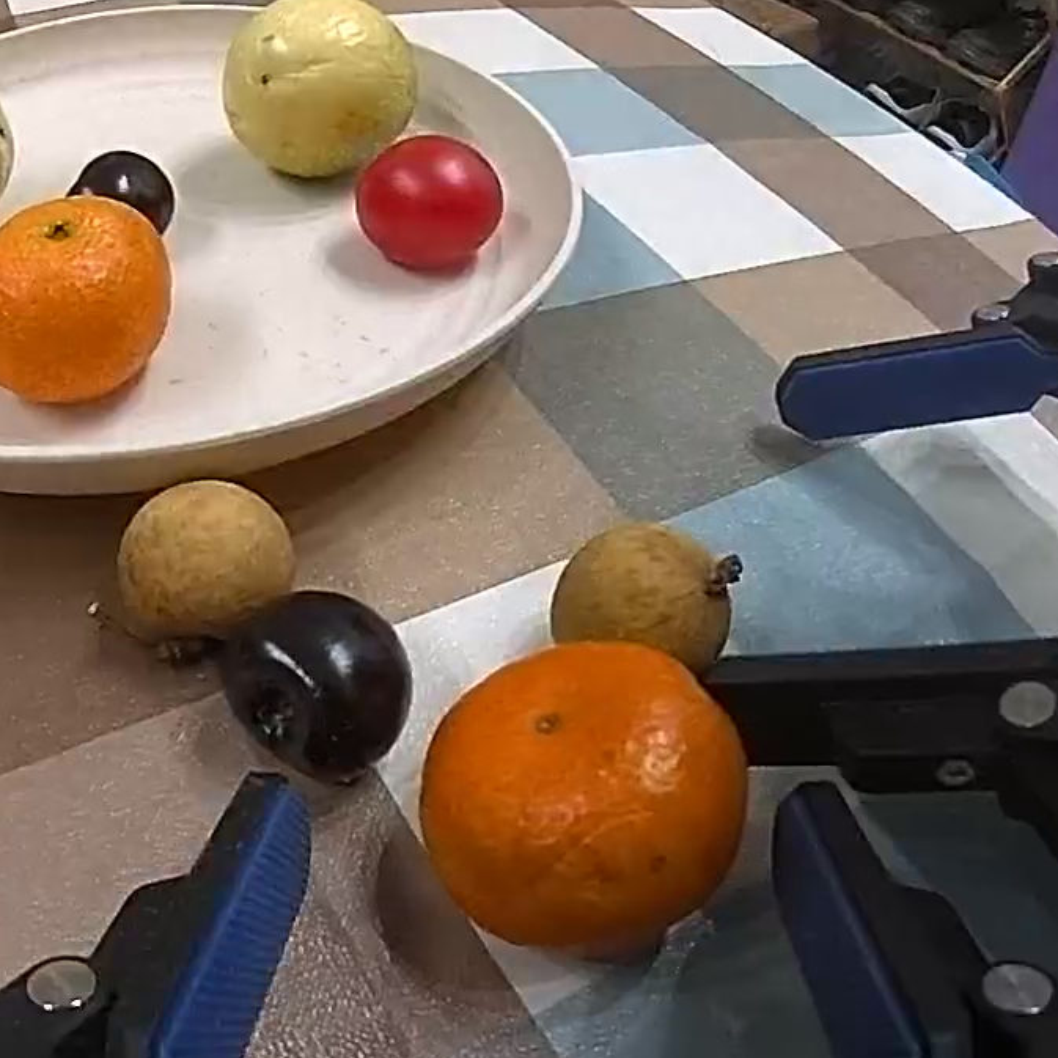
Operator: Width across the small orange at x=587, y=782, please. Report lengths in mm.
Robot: Something like 38 mm.
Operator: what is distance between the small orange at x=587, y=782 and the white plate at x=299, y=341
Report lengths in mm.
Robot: I'd say 123 mm.
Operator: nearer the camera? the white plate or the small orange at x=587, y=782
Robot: The nearer one is the small orange.
